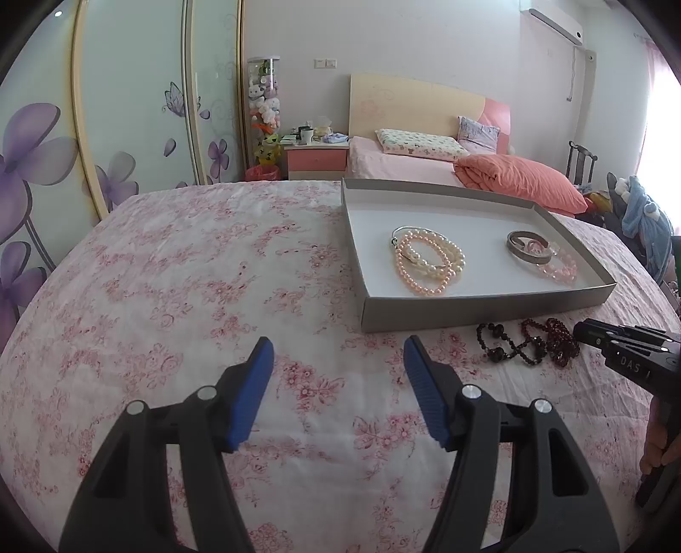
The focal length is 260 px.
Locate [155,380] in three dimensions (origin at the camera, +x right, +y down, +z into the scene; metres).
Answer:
(-0.123, 0.069, 0.133)

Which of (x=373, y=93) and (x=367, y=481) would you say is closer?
(x=367, y=481)

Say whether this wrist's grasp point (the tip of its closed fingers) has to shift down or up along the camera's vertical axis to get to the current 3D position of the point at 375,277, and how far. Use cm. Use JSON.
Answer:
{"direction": "up", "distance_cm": 3.5}

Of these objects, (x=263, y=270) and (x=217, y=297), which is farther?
(x=263, y=270)

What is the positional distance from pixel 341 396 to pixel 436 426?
0.258 ft

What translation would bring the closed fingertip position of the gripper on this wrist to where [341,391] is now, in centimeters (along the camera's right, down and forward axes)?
(0.2, 3.2, 1.3)

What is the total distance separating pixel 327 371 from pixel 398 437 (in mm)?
59

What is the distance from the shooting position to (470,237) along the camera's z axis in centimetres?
27.9

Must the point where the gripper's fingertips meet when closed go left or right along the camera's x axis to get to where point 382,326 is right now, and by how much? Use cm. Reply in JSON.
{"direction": "right", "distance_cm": 2.9}

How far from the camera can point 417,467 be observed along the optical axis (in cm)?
10.7

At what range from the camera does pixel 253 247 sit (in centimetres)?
24.7

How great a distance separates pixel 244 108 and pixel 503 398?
228.9cm

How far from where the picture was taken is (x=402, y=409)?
13.5cm

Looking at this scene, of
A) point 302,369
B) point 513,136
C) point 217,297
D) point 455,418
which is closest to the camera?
point 455,418

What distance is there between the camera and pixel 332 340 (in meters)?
0.171

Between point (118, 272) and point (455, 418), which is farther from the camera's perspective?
point (118, 272)

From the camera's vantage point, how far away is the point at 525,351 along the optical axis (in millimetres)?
161

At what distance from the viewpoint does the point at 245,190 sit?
361mm

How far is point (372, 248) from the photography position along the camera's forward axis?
0.250 m

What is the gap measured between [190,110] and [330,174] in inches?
43.01

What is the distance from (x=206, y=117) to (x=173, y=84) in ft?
1.266

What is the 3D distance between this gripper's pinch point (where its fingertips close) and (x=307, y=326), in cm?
5.4

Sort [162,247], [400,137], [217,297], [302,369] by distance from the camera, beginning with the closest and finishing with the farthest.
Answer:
[302,369] < [217,297] < [162,247] < [400,137]

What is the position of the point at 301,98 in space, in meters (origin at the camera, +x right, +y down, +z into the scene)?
(-0.306, -1.432, 1.714)

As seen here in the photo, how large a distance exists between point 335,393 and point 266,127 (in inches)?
80.81

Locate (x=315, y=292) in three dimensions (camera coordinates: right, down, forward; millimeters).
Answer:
(-19, 12, 205)

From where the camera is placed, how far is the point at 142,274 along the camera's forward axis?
0.211 meters
